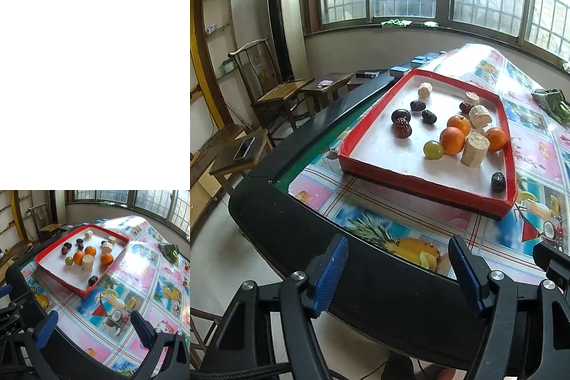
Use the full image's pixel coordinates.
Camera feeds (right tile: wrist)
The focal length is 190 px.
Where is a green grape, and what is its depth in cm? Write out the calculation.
Position in the image: (432, 149)
Endpoints: (429, 140), (436, 159)
Size in pixels = √((436 - 429)² + (159 - 140)²) = 20 px
Actual size ≈ 2.5 cm
Depth = focal length · actual size / size in pixels = 190 · 2.5 / 20 = 23.8 cm
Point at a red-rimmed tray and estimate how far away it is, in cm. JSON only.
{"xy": [425, 192], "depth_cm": 19.5}
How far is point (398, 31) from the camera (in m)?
1.101
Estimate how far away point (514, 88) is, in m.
0.443
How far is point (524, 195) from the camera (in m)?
0.212
